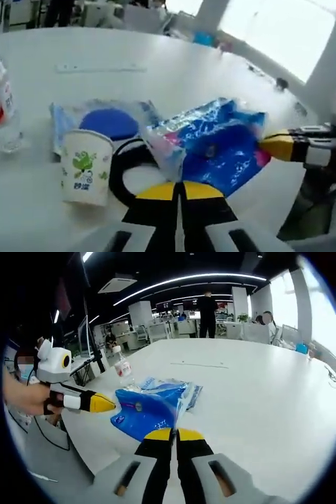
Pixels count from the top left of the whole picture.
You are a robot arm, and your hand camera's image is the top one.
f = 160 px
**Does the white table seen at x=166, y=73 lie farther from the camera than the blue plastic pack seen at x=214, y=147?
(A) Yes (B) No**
A

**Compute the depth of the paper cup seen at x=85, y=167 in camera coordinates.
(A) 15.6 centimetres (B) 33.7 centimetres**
A

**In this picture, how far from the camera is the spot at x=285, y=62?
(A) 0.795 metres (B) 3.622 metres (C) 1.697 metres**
C

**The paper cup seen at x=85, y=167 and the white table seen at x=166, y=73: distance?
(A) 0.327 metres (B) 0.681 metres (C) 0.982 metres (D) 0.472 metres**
D

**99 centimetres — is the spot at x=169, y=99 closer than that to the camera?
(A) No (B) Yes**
B

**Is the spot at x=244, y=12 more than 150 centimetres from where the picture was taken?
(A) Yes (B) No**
A

